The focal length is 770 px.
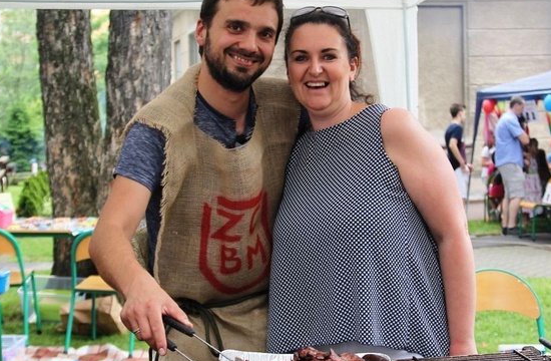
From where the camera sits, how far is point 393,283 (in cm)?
250

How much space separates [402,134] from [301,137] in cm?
45

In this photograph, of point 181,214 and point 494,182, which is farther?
point 494,182

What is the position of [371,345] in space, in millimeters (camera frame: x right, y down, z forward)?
(304, 524, 2438)

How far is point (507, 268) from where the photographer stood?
9877 mm

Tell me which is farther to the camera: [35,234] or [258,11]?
[35,234]

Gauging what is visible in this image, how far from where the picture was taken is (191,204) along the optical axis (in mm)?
2741

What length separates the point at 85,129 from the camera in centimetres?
845

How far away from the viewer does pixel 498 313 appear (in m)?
8.18

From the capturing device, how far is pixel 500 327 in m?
7.43

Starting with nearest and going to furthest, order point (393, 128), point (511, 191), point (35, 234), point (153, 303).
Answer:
point (153, 303) < point (393, 128) < point (35, 234) < point (511, 191)

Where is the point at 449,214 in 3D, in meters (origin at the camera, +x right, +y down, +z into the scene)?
(0.58, 0.11, 2.59)

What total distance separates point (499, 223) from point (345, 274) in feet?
40.3

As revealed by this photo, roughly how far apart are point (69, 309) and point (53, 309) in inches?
34.6

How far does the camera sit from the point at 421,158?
257 cm

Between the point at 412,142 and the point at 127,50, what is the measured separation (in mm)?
6000

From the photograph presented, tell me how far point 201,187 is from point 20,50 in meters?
49.1

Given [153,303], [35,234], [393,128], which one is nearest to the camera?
[153,303]

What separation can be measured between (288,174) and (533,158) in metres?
10.9

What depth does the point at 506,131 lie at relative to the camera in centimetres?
1237

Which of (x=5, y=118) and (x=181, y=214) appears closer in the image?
(x=181, y=214)

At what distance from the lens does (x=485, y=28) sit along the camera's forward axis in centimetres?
1898

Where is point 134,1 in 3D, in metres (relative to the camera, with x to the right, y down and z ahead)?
(-0.92, -1.17, 5.07)
